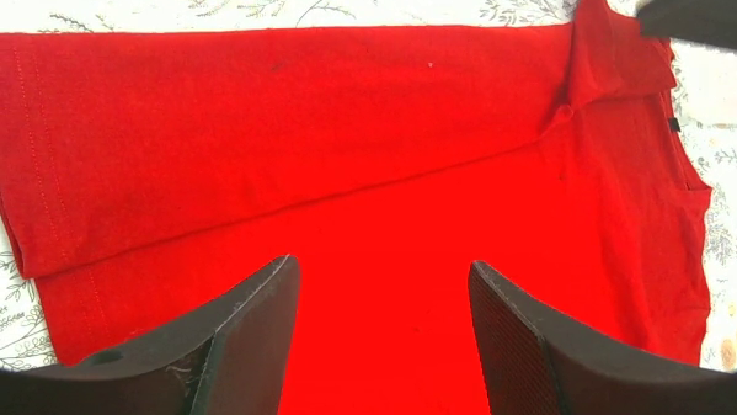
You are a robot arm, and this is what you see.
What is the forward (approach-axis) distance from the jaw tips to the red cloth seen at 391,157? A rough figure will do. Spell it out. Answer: Six inches
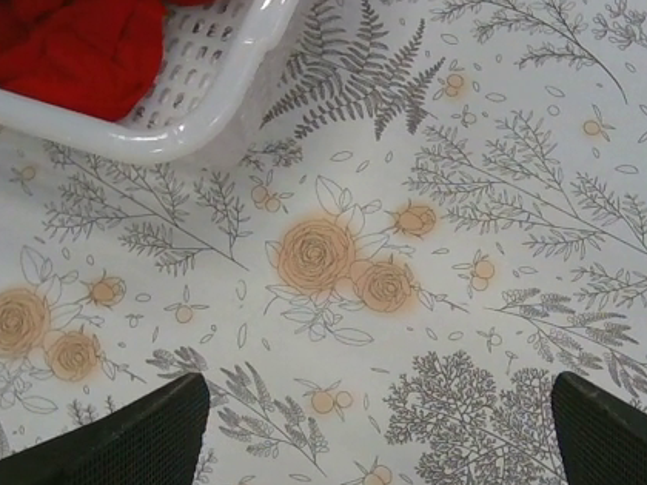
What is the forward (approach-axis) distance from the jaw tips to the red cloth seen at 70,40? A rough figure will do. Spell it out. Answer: Nine inches
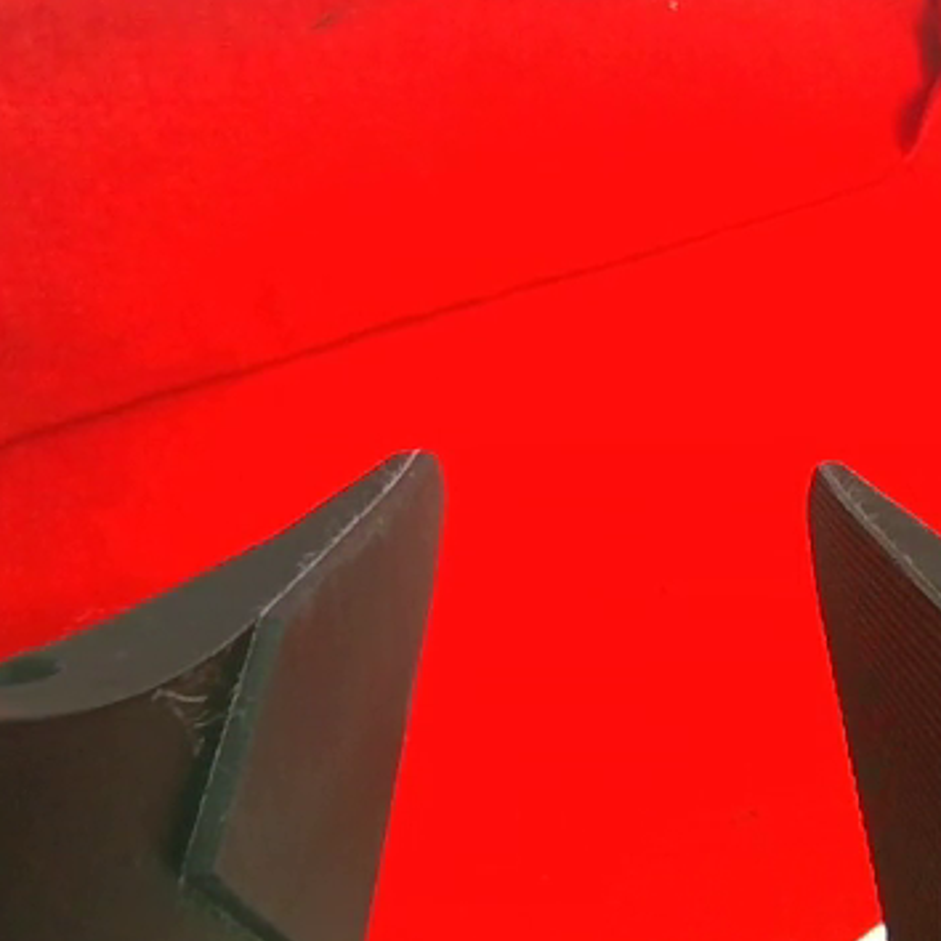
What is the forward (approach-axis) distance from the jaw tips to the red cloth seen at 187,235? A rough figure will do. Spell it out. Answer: Four inches
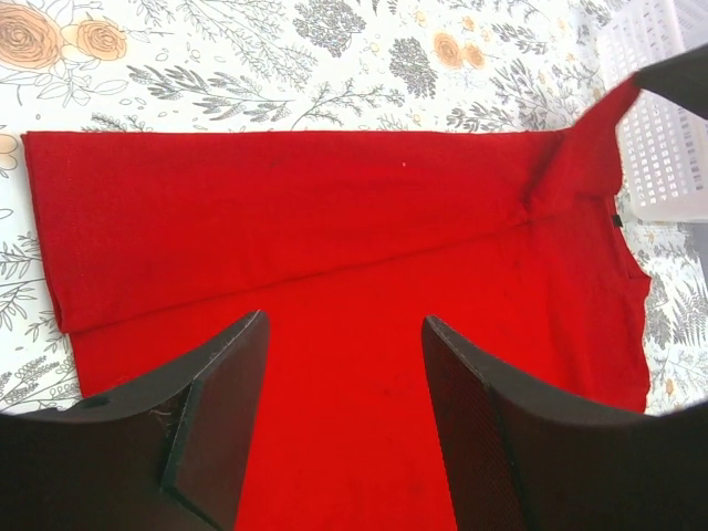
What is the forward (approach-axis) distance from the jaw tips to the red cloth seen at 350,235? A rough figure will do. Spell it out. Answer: Six inches
